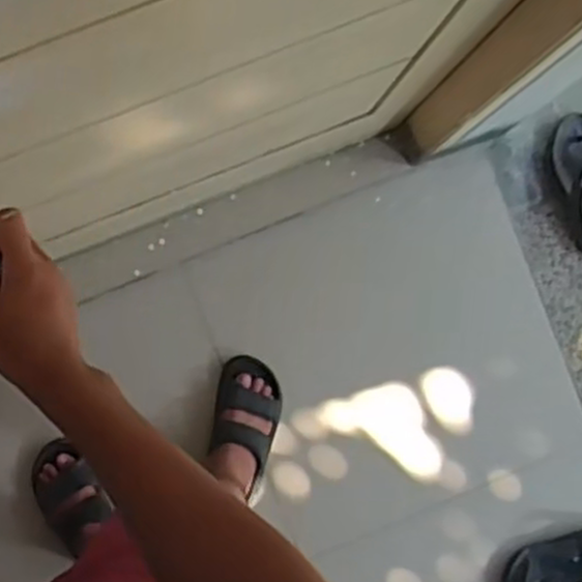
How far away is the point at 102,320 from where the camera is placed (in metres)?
1.496

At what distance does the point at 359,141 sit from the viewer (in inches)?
60.75

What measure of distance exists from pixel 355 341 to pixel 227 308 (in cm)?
25.1

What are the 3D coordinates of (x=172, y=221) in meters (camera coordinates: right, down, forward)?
(-0.217, -0.123, 1.499)

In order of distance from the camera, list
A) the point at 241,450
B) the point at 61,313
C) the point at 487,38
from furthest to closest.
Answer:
the point at 241,450
the point at 487,38
the point at 61,313

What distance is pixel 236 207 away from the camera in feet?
5.010

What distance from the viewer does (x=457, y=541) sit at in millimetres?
1532

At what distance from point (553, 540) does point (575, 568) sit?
2.52 inches

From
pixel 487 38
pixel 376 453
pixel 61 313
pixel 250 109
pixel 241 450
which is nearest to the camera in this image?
pixel 61 313

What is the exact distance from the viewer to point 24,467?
1.401m

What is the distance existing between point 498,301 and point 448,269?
115 millimetres

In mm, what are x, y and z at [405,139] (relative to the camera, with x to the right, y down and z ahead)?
(203, -269, 1601)

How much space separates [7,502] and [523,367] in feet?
3.343

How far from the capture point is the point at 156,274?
4.922 feet

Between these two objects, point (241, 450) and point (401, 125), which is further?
point (401, 125)

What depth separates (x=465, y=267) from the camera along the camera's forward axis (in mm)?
1672

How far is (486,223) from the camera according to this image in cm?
166.8

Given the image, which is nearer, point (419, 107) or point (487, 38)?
point (487, 38)

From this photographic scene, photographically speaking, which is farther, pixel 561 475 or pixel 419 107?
pixel 561 475

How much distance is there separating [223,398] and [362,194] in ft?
1.546

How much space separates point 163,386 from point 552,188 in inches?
32.71

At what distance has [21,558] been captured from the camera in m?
1.401

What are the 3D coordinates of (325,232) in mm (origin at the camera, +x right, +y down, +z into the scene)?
(61, -105, 1606)
